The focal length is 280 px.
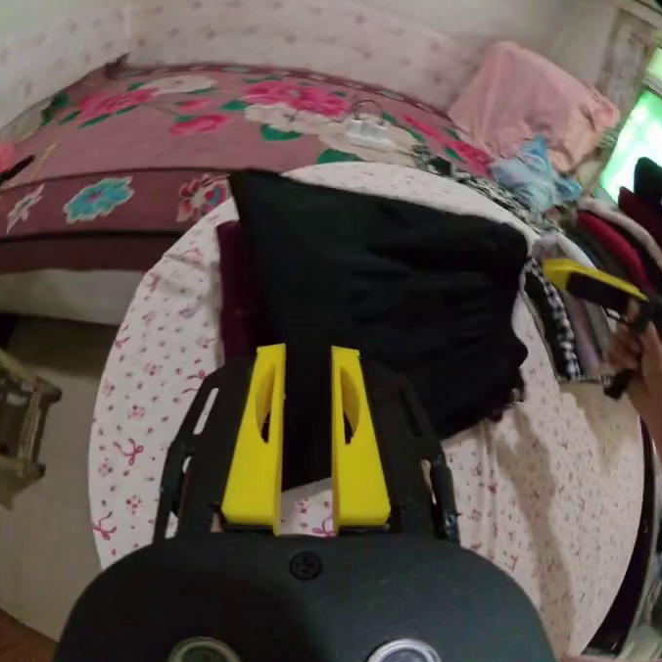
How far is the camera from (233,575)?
39 mm

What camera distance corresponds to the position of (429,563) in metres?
0.043

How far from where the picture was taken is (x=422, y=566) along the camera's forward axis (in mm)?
43

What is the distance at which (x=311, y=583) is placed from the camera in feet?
0.129
